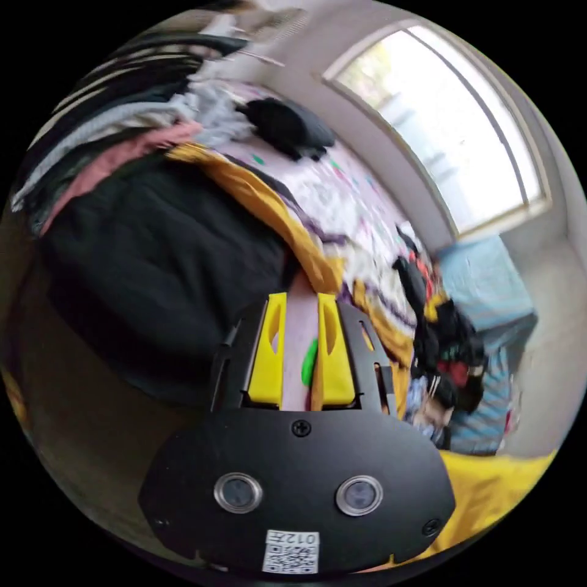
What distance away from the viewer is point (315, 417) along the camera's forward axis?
1.95 inches

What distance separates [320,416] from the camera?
5.0 centimetres

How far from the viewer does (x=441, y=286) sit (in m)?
1.115

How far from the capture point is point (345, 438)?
0.142 feet
